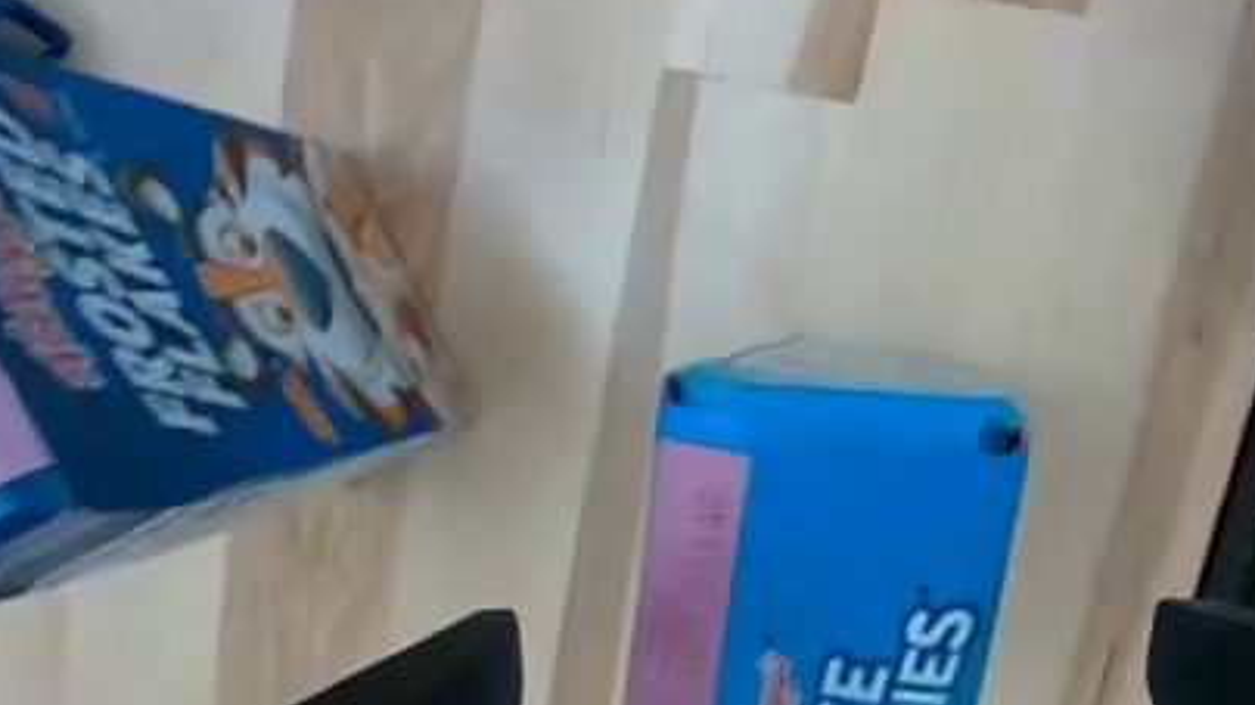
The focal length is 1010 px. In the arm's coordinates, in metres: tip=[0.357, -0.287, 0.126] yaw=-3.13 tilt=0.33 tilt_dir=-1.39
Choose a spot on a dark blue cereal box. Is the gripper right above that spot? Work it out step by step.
Dark blue cereal box: at (837, 451)
Where the gripper would land: (830, 650)
Offset right in the image: about 0.000 m
Offset up in the image: about 0.022 m
Image right, in the arm's axes = (cos(yaw), sin(yaw)) = (cos(-3.13), sin(-3.13)) = (-1.000, -0.012)
Image up, in the arm's axes = (-sin(yaw), cos(yaw)) = (0.012, -1.000)
Move = offset right * image right + offset up * image up = 0.000 * (-1.000, -0.012) + 0.022 * (0.012, -1.000) = (0.000, -0.022) m
Goal = tip + move = (0.357, -0.287) + (0.000, -0.022) = (0.357, -0.309) m
Distance to move = sqrt(0.000^2 + (-0.022)^2) = 0.022 m
Lined up (within 0.02 m)? 0.022 >= 0.02, so no
